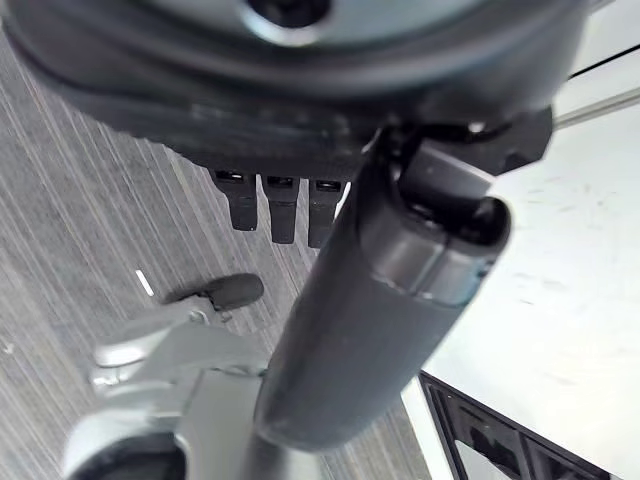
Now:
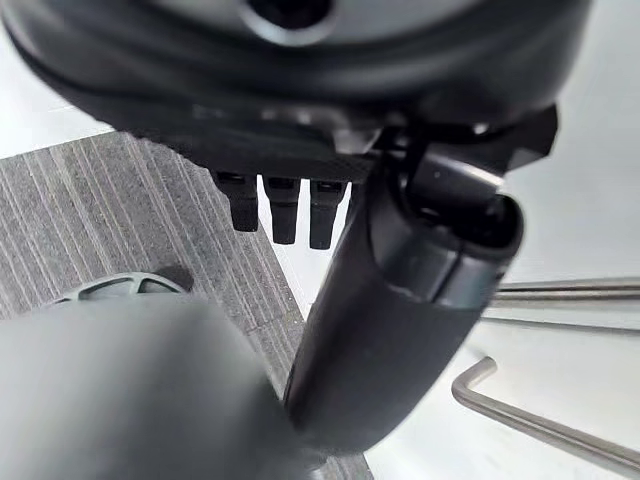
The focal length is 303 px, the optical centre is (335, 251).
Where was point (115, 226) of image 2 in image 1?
hidden
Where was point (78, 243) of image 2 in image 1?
hidden
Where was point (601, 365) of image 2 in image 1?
[607, 134]
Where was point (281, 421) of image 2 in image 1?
on the gripper
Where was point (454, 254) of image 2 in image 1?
on the gripper
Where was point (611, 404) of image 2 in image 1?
[609, 161]
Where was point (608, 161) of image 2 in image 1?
out of view
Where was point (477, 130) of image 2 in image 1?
on the gripper
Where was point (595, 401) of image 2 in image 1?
[598, 164]
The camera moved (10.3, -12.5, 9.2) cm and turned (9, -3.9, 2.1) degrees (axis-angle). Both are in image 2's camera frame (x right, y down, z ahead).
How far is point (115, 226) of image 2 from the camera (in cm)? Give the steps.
Same point in image 1: hidden, so can't triangulate
Depth by eye ~ 52.2 cm
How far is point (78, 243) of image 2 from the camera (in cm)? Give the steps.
Same point in image 1: hidden, so can't triangulate
Depth by eye ~ 50.9 cm
